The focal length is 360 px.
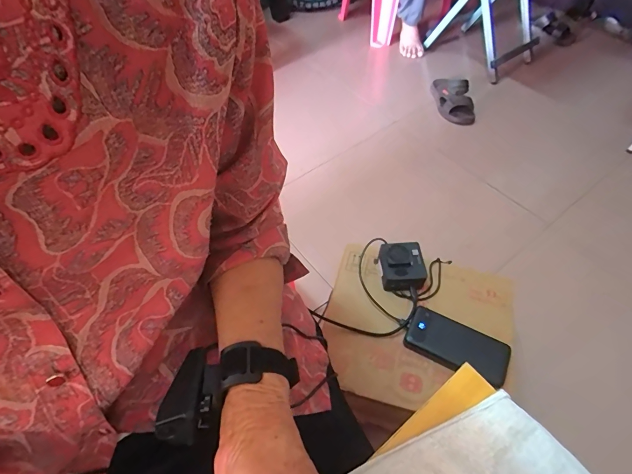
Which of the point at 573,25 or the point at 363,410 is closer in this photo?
the point at 363,410

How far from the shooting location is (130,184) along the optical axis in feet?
0.747

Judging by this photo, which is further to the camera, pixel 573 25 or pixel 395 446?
pixel 573 25

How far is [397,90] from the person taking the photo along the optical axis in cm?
156.7

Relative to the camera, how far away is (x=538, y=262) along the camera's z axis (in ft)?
4.032

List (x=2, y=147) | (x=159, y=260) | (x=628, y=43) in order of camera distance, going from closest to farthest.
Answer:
(x=2, y=147) → (x=159, y=260) → (x=628, y=43)

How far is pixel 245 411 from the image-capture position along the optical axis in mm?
237

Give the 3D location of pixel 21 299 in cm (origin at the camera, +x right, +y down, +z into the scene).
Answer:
(-17.7, 3.7, 21.5)

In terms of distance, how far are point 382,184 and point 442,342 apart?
121.5 centimetres

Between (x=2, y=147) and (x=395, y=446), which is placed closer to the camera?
(x=2, y=147)

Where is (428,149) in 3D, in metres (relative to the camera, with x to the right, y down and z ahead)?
(0.444, -0.345, 1.416)

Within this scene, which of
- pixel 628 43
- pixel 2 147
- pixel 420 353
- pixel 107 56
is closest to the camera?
pixel 2 147

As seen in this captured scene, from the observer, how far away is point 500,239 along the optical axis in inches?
50.25

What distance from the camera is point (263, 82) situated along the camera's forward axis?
0.860ft

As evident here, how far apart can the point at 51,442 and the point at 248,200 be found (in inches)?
9.67

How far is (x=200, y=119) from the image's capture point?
208mm

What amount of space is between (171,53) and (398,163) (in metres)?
1.501

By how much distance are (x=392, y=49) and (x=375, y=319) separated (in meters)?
1.371

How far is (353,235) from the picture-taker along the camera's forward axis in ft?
6.141

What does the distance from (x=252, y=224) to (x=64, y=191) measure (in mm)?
164

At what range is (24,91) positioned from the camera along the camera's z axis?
144mm

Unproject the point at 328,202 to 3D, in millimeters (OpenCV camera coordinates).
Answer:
(69, -186, 1937)

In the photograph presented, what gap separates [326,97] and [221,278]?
1709 millimetres
